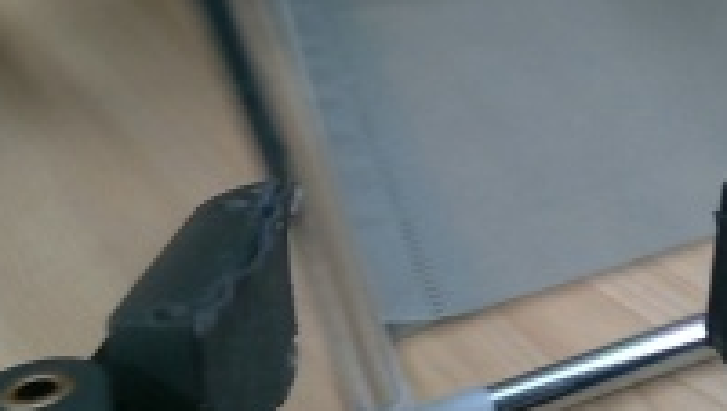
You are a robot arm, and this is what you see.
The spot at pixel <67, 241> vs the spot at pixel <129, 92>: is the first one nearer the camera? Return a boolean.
true

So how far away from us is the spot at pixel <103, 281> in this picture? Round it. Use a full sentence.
Along the camera's viewing axis, the spot at pixel <103, 281> is 9 inches out.

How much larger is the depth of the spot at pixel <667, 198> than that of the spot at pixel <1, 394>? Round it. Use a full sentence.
Compared with the spot at pixel <1, 394>, the spot at pixel <667, 198> is farther from the lens by 5 inches.

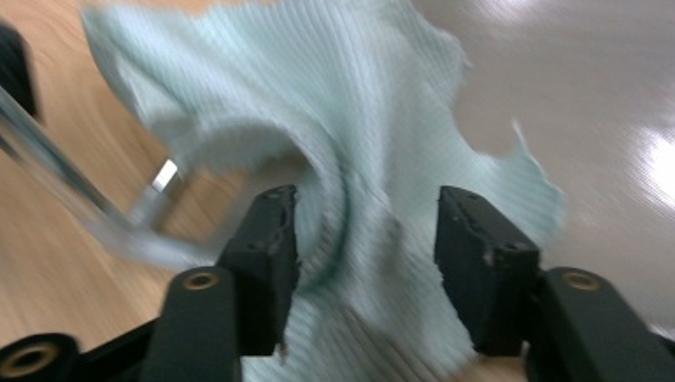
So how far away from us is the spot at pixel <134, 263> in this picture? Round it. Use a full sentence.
Along the camera's viewing axis, the spot at pixel <134, 263> is 5 inches out.

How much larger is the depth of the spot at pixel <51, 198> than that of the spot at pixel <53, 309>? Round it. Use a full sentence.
Compared with the spot at pixel <53, 309>, the spot at pixel <51, 198> is farther from the lens by 1 inch.

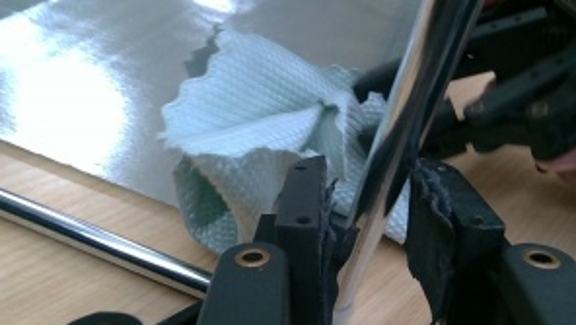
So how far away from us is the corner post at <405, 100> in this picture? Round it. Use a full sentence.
Along the camera's viewing axis, the corner post at <405, 100> is 3 inches out.

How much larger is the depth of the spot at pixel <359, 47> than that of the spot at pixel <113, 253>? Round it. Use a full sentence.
Compared with the spot at pixel <113, 253>, the spot at pixel <359, 47> is farther from the lens by 6 inches.

